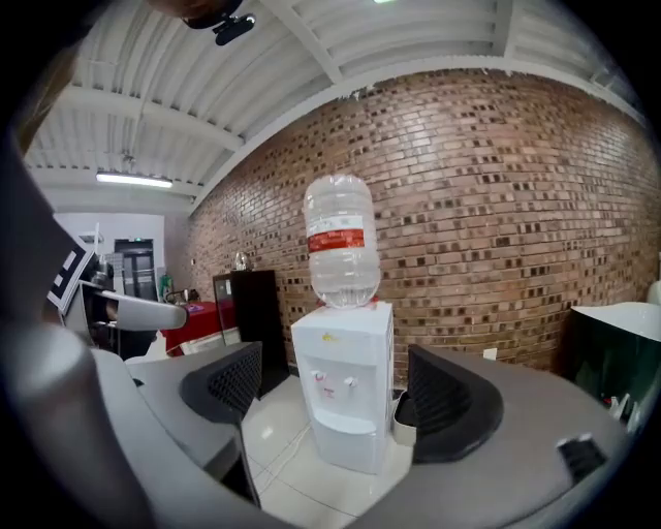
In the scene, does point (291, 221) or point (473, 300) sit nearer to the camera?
point (473, 300)

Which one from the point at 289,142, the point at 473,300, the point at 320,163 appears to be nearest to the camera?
the point at 473,300

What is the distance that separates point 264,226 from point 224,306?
77.6cm

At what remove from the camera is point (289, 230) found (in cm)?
122.0

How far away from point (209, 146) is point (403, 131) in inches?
95.80

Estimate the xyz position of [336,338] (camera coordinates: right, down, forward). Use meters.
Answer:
(0.007, 0.197, 0.405)

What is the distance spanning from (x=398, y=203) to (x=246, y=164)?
5.707ft

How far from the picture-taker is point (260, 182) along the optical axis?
136.1 cm

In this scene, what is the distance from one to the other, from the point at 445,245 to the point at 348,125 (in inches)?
42.62

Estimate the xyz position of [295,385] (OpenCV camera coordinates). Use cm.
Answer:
(-33.4, 105.1, 115.6)

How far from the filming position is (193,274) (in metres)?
2.454

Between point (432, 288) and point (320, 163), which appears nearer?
point (432, 288)

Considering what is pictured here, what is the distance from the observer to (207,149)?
1.524 meters

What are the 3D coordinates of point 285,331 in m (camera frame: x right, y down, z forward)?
(-0.439, 0.588, 1.325)

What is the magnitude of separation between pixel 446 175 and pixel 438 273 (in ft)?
1.863

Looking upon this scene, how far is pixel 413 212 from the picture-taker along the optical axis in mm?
808

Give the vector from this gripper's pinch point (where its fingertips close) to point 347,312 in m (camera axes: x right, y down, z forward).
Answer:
(0.052, 0.096, 0.386)

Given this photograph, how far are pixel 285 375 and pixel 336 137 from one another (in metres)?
2.074

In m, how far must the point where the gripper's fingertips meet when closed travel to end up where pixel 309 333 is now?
0.372

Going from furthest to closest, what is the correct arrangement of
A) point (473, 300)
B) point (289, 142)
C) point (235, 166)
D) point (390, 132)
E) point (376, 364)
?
1. point (235, 166)
2. point (289, 142)
3. point (390, 132)
4. point (473, 300)
5. point (376, 364)

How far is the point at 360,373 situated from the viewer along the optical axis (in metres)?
0.386

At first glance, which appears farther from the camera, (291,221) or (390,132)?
(291,221)

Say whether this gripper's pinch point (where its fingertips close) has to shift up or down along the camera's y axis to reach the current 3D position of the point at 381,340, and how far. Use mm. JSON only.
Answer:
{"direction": "down", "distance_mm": 130}

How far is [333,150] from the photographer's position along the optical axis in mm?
999

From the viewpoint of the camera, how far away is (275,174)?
1268 millimetres

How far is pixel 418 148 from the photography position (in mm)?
746

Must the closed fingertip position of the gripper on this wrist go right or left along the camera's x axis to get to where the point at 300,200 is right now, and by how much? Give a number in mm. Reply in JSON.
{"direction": "left", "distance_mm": 258}
